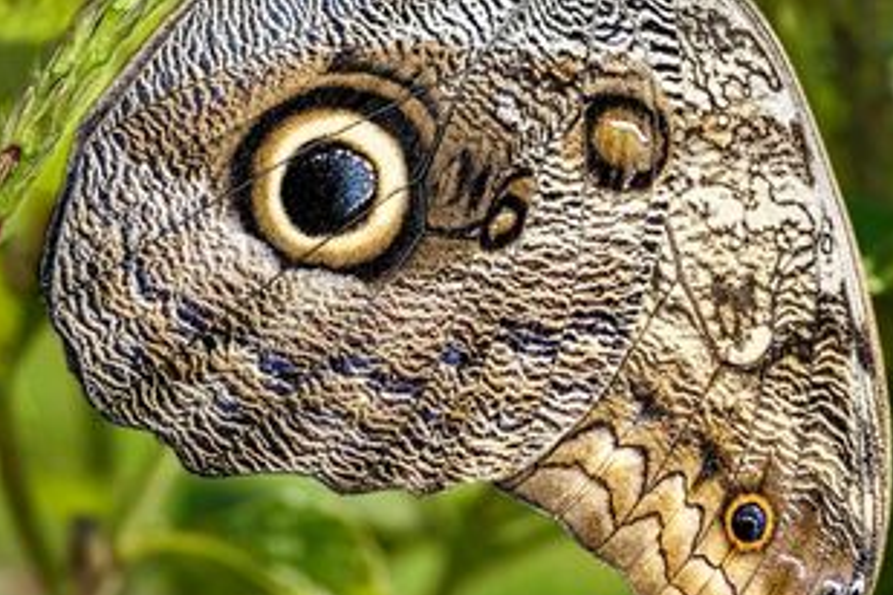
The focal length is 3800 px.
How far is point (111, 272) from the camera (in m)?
0.342
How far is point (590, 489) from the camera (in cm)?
34.4
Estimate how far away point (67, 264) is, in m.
0.341
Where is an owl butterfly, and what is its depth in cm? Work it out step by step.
Position in the image: (504, 241)
Edges: (166, 24), (885, 492)
Size in the image = √((885 − 166)² + (492 − 24)²) = 858 px
Actual size ≈ 7.8 cm
Distance = focal length × actual size / size in the image = 3800 × 7.8 / 858 = 34.5 cm
